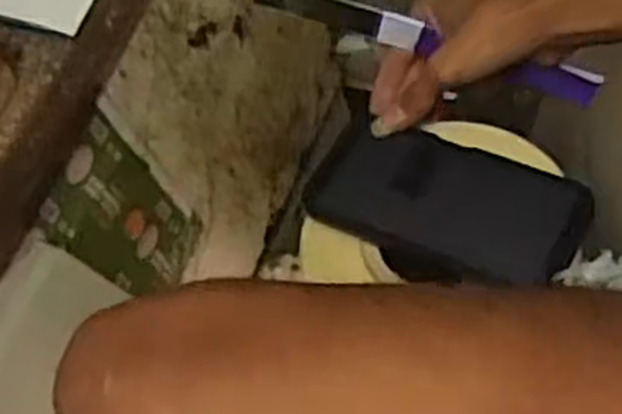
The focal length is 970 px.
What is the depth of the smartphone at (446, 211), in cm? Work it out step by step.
Edges: (302, 200), (593, 204)
Actual size across the view ≈ 17.9 cm
Size in the image = √((593 - 302)² + (204 - 200)²) = 291 px
Distance from the camera = focal length × actual size / size in the image = 970 × 17.9 / 291 = 59.7 cm
